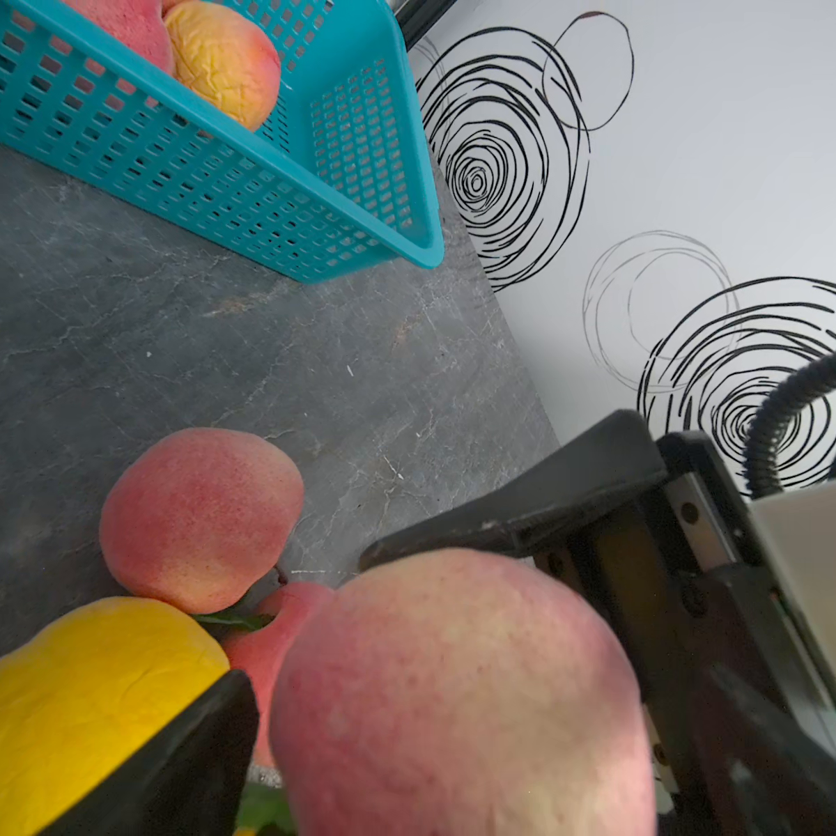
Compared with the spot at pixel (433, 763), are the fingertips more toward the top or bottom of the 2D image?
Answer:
Top
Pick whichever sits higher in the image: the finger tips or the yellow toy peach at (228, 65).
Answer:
The yellow toy peach at (228, 65)
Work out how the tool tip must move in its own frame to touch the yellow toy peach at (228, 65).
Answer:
Left by 5.9 in; up by 5.6 in; forward by 11.2 in
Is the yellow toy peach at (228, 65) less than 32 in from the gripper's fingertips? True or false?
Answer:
True
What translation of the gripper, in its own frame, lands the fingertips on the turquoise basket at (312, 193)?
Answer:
Left by 3.3 in; up by 3.1 in; forward by 8.1 in
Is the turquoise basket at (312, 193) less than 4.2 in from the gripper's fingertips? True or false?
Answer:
False
